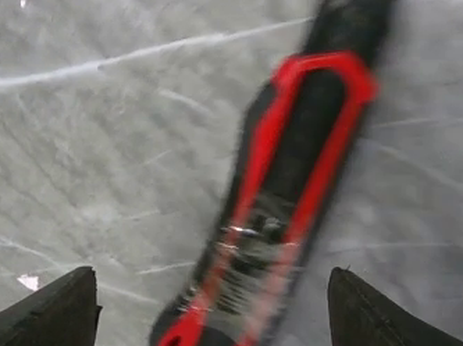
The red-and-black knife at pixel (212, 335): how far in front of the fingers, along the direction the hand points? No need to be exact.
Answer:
8 millimeters
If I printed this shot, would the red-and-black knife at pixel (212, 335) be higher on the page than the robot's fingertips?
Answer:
no
